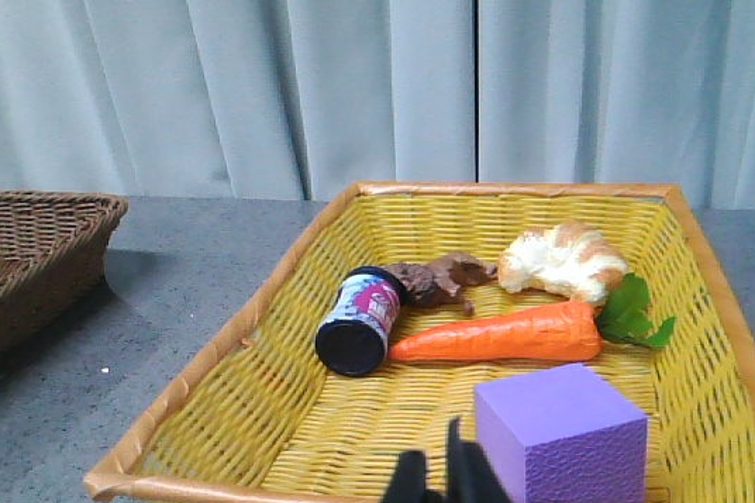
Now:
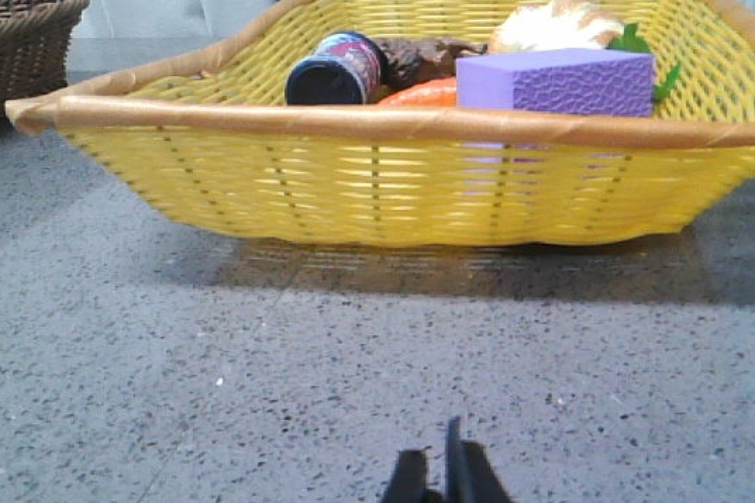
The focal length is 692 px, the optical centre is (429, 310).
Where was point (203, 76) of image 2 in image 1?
[243, 345]
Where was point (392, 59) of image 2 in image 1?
[410, 286]
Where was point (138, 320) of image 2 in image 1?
out of view
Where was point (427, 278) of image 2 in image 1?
out of view
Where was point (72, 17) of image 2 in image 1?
[111, 227]
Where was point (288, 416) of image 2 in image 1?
out of view
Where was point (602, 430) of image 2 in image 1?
out of view
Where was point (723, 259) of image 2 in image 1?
out of view
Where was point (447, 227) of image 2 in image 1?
out of view
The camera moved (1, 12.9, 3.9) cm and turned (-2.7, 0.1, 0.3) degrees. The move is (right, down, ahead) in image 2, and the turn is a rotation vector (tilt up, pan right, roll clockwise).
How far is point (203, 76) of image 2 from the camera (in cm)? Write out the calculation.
In image 1: (243, 345)
Lens distortion: small
Without the rotation = (243, 345) rotated by (2.7, -0.1, -0.3) degrees = (242, 313)
Shift in y = 313 − 76 = 237 px
Pixels from centre = 313 − 310 = 3 px
Depth = (focal length × move down − pixels from centre × move ahead) / shift = (692 × 12.9 − 3 × 3.9) / 237 = (8926.8 − 11.7) / 237 = 8915.1 / 237 = 37.6 cm
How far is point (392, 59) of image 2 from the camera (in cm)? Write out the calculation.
In image 1: (410, 286)
Lens distortion: small
Without the rotation = (410, 286) rotated by (2.7, -0.1, -0.3) degrees = (409, 253)
Shift in y = 253 − 59 = 194 px
Pixels from centre = 253 − 310 = -57 px
Depth = (focal length × move down − pixels from centre × move ahead) / shift = (692 × 12.9 − (-57) × 3.9) / 194 = (8926.8 − (-222.3)) / 194 = 9149.1 / 194 = 47.2 cm
